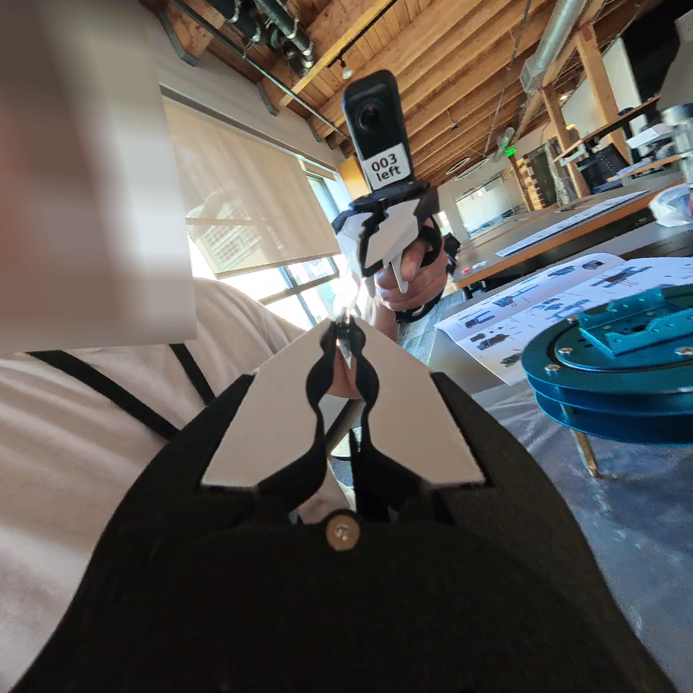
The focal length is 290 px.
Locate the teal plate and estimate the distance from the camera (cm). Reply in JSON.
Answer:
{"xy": [585, 390], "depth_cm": 14.0}

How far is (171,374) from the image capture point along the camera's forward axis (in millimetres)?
297

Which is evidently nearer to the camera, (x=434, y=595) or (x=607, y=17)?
(x=434, y=595)

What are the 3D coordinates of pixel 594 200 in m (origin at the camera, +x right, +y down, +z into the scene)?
(1.183, -0.698, 1.387)

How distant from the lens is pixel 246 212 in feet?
8.06

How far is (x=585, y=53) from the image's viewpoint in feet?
15.00

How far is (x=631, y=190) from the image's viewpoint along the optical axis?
3.646ft

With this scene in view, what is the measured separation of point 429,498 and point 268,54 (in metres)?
4.39

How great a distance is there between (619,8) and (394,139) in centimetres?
833.2

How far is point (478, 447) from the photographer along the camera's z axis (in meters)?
0.07

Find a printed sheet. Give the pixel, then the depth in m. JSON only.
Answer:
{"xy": [562, 300], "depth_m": 0.443}

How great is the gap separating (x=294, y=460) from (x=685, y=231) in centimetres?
70.5

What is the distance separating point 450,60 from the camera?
4366mm

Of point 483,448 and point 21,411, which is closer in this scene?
point 483,448

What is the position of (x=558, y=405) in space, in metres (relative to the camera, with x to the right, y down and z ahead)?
(0.125, 0.035, 0.172)

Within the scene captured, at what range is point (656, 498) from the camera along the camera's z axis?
0.15m

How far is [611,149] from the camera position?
308.8 centimetres

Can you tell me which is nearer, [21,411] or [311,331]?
[311,331]

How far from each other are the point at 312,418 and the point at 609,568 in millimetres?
165
